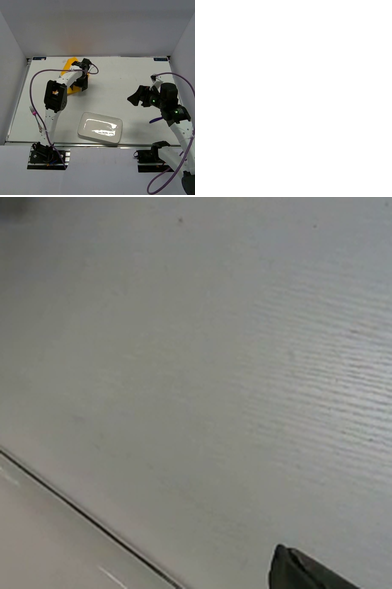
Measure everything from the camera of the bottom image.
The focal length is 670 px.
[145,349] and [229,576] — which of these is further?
[145,349]

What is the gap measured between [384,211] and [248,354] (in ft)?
0.32

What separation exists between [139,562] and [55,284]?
7.62 inches

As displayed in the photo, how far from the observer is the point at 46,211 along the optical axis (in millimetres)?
466

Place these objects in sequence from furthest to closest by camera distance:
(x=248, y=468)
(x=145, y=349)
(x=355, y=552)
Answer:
(x=145, y=349) → (x=248, y=468) → (x=355, y=552)

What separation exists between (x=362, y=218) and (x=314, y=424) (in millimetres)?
111

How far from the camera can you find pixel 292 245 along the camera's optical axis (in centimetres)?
38.6

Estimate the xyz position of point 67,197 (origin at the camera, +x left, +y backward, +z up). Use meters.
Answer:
(0.087, -0.461, 0.130)

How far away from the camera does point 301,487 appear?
0.35m

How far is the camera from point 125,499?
0.39 meters

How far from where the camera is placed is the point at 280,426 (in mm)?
363

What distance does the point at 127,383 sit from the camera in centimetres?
40.8

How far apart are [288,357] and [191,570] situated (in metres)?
0.13

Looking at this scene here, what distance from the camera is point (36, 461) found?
1.384ft

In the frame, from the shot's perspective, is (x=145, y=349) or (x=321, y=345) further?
(x=145, y=349)

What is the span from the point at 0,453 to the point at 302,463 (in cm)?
20.2

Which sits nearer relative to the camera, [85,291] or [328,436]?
[328,436]

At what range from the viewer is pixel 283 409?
364mm

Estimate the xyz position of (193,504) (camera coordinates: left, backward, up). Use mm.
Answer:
(2, -372, -63)

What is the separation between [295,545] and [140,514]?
0.09 meters

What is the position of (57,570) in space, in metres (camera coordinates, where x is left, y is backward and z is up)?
(0.085, -0.396, -0.109)

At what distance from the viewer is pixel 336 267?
14.65 inches

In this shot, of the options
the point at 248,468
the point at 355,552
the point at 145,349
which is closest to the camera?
the point at 355,552
